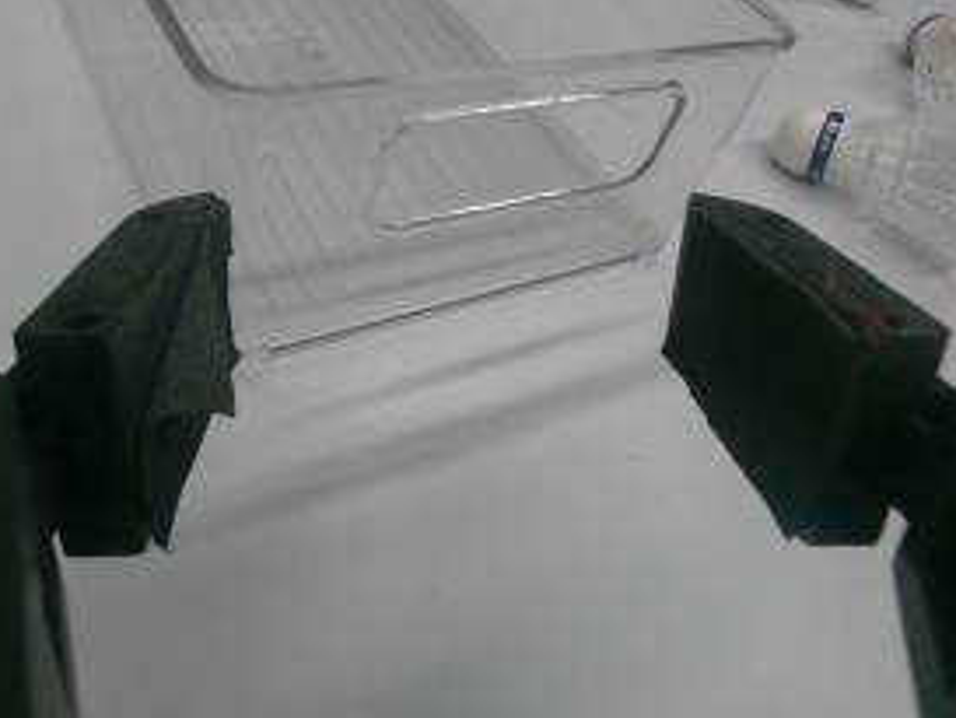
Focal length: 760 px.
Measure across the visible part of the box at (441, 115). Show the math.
Actual size ≈ 18.5 cm
Opposite edges: (113, 115), (737, 115)
Apparent size = 737 − 113 = 624 px
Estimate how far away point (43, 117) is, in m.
0.229
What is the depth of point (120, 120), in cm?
23.7
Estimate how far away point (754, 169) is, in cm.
30.0
